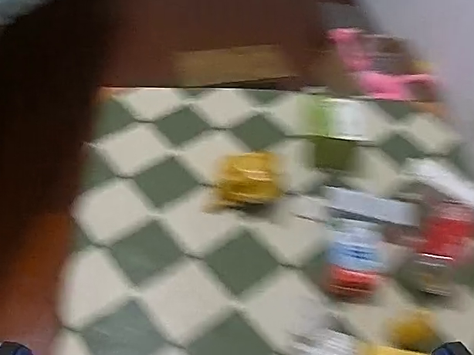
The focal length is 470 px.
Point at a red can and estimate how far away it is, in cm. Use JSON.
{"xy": [447, 236], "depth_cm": 49.1}
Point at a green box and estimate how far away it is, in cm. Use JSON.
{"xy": [339, 132], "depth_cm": 58.3}
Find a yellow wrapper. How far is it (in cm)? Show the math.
Location: (250, 178)
Edges: (216, 182), (278, 175)
Span in the image = sqrt((278 - 216)**2 + (182 - 175)**2) = 62 px
True span ~ 7.3 cm
Distance = focal length * true span / span in the image = 470 * 7.3 / 62 = 55.3 cm
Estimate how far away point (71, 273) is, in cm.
49.3
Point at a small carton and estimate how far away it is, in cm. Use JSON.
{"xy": [354, 255], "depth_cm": 49.9}
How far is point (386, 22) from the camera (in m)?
1.49
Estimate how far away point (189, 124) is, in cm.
65.5
